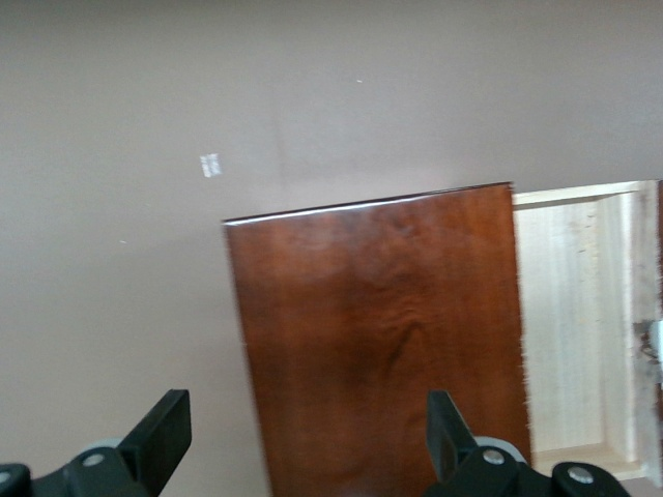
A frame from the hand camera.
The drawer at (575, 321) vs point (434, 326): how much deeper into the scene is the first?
Close to 0.093 m.
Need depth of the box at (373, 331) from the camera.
0.364 m, roughly.
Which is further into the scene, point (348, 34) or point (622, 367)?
The farther one is point (348, 34).
